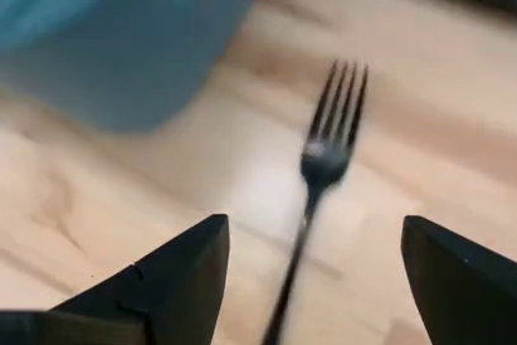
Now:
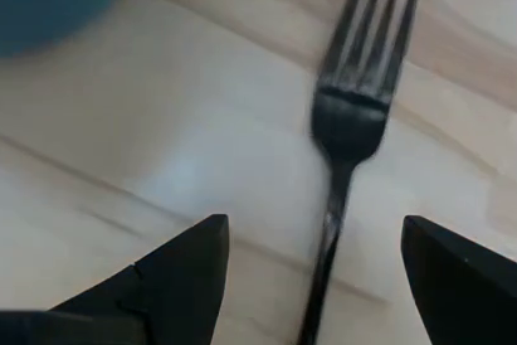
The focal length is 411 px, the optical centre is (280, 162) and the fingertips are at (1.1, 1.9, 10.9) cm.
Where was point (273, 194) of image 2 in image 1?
[274, 205]
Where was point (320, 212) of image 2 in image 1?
[300, 216]
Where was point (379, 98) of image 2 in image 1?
[345, 147]
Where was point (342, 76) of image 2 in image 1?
[322, 135]
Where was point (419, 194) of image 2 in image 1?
[368, 206]
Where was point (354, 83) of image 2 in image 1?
[329, 139]
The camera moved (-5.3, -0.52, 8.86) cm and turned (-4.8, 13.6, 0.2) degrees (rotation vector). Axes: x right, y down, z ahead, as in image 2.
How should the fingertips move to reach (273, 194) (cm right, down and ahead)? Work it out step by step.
Same point in image 1: (274, 205)
Lens distortion: small
Corrected for the turn = (274, 205) rotated by (4.8, -13.6, -0.2) degrees = (175, 171)
Shift in x = 175 - 273 = -98 px
Pixels from centre = 175 - 280 = -105 px
Depth = (focal length * move right - pixels from centre * move ahead) / shift = (411 * (-5.3) - (-105) * 8.86) / (-98) = (-2178.3 - (-930.3)) / (-98) = -1248 / (-98) = 12.7 cm
Right of the camera = (x - centre x) * depth / focal length = (273 - 280) * 12.7 / 411 = -0.2 cm
Down from the camera = (y - centre y) * depth / focal length = (194 - 162) * 12.7 / 411 = 1.0 cm
Offset = (right, down, depth) - fingertips = (-0.2, 1.0, 12.7) - (1.1, 1.9, 10.9) = (-1.3, -0.9, 1.8) cm
Is that point where the fingertips would close? no
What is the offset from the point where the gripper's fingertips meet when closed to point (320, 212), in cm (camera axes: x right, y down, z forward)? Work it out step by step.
Same point in image 1: (300, 216)
Lens distortion: small
Corrected for the turn = (300, 216) rotated by (4.8, -13.6, -0.2) degrees = (202, 182)
Shift in x = 202 - 320 = -118 px
Pixels from centre = 202 - 280 = -78 px
Depth = (focal length * move right - pixels from centre * move ahead) / shift = (411 * (-5.3) - (-78) * 8.86) / (-118) = (-2178.3 - (-691.08)) / (-118) = -1487.22 / (-118) = 12.6 cm
Right of the camera = (x - centre x) * depth / focal length = (320 - 280) * 12.6 / 411 = 1.2 cm
Down from the camera = (y - centre y) * depth / focal length = (212 - 162) * 12.6 / 411 = 1.5 cm
Offset = (right, down, depth) - fingertips = (1.2, 1.5, 12.6) - (1.1, 1.9, 10.9) = (0.1, -0.4, 1.7) cm
Is that point where the fingertips would close? no
